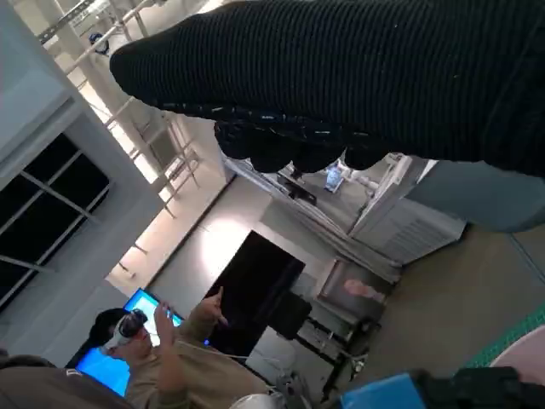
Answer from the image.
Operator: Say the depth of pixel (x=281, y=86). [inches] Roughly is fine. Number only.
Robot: 3
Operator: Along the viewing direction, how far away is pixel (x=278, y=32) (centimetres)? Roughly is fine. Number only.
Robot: 7
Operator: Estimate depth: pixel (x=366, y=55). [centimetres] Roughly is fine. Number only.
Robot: 7
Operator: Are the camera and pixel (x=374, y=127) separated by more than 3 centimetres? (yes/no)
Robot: yes
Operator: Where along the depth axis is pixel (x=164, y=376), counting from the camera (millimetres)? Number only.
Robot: 994
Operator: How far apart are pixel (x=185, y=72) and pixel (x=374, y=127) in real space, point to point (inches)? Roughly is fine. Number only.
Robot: 2
